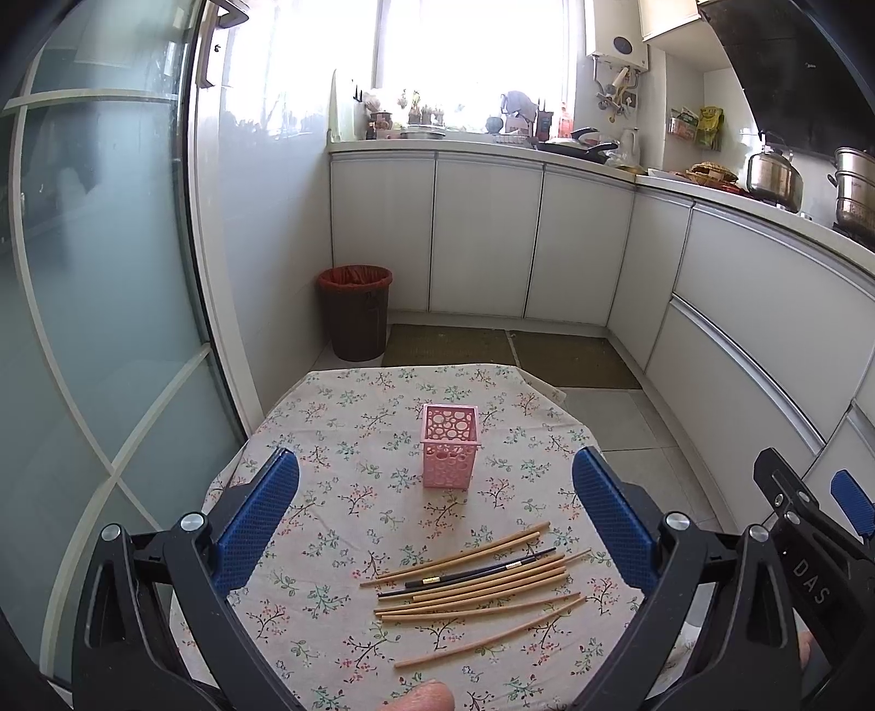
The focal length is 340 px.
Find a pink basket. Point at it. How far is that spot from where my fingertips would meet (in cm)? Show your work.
Where the fingertips would meet: pixel (437, 446), depth ≈ 13.1 cm
Pink basket: pixel (448, 462), depth ≈ 43.1 cm
Forward = object depth − fingertip depth = 43.1 − 13.1 = 30.0 cm
Right of the fingertips ≈ 1.4 cm
Down from the fingertips ≈ 10.4 cm
Distance = √(forward² + right² + down²) = √(30.0² + 1.4² + 10.4²) = 31.8 cm
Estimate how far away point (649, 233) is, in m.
1.009
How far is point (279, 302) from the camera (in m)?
0.865
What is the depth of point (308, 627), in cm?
26.7
